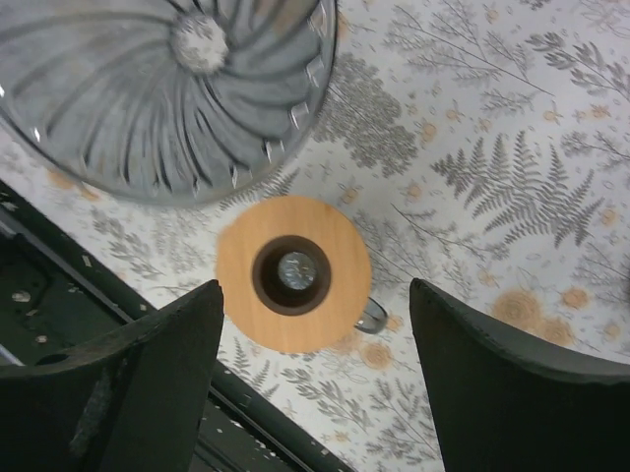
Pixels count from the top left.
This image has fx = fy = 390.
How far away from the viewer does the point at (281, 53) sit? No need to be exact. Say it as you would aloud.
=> Fifteen inches
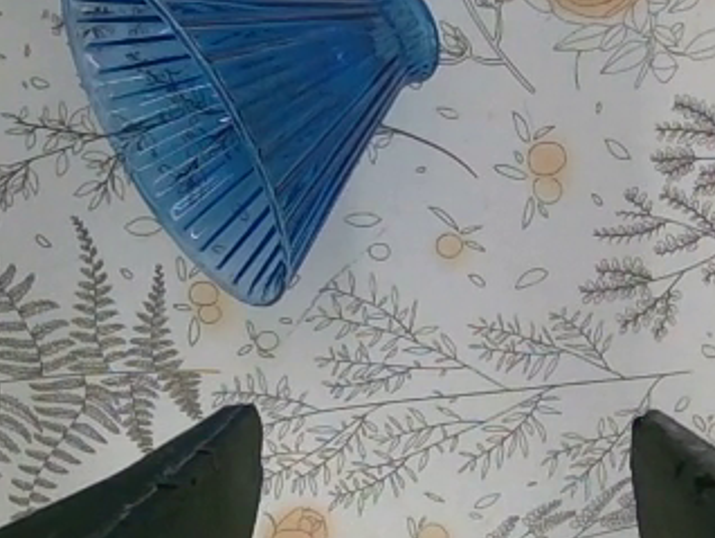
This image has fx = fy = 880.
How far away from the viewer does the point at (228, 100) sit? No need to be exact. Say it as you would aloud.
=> Seven inches
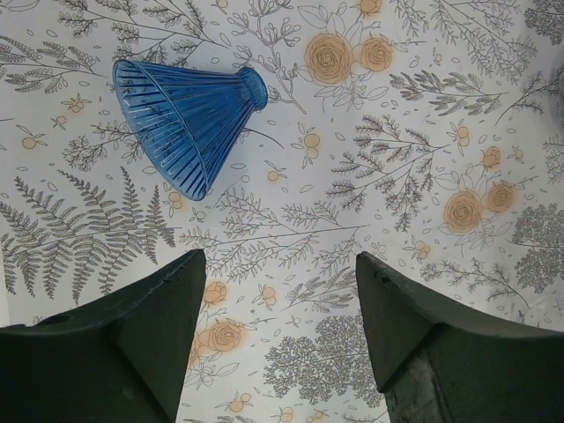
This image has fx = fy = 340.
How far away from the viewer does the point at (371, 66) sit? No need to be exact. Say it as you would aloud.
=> Eleven inches
